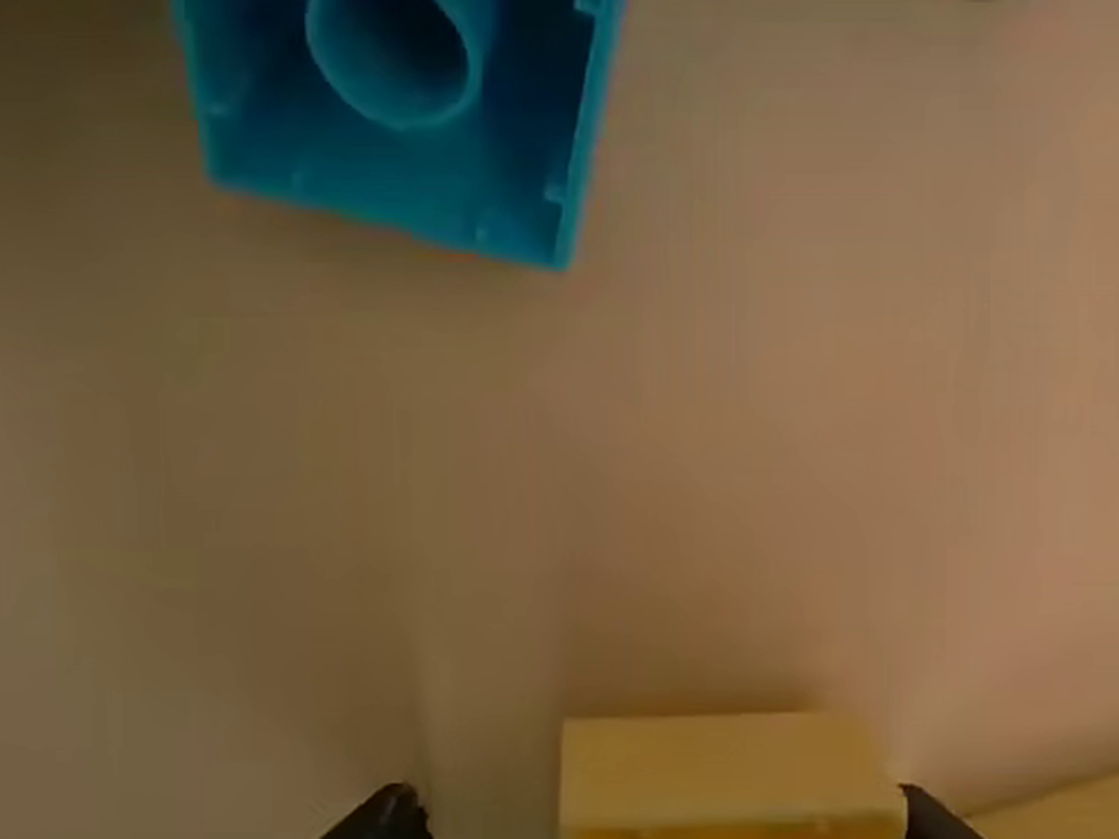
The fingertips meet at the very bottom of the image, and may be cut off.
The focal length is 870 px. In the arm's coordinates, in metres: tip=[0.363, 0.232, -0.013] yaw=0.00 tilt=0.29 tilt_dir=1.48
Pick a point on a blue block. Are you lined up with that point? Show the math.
Blue block: pixel (412, 125)
Where the gripper would land: (648, 835)
Offset right in the image: about -0.018 m
Offset up in the image: about 0.070 m
Image right, in the arm's axes = (cos(yaw), sin(yaw)) = (cos(0.00), sin(0.00)) = (1.000, 0.000)
Image up, in the arm's axes = (-sin(yaw), cos(yaw)) = (0.000, 1.000)
Move = offset right * image right + offset up * image up = -0.018 * (1.000, 0.000) + 0.070 * (0.000, 1.000) = (-0.018, 0.070) m
Goal = tip + move = (0.363, 0.232) + (-0.018, 0.070) = (0.345, 0.302) m
Length of the move = sqrt((-0.018)^2 + 0.070^2) = 0.072 m
Lined up (within 0.02 m)? 0.072 >= 0.02, so no
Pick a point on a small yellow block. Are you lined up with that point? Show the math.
Small yellow block: pixel (724, 771)
Where the gripper would land: (648, 835)
Offset right in the image: about 0.008 m
Offset up in the image: about 0.010 m
Image right, in the arm's axes = (cos(yaw), sin(yaw)) = (cos(0.00), sin(0.00)) = (1.000, 0.000)
Image up, in the arm's axes = (-sin(yaw), cos(yaw)) = (0.000, 1.000)
Move = offset right * image right + offset up * image up = 0.008 * (1.000, 0.000) + 0.010 * (0.000, 1.000) = (0.008, 0.010) m
Goal = tip + move = (0.363, 0.232) + (0.008, 0.010) = (0.371, 0.242) m
Length of the move = sqrt(0.008^2 + 0.010^2) = 0.013 m
Lined up (within 0.02 m)? 0.013 < 0.02, so yes
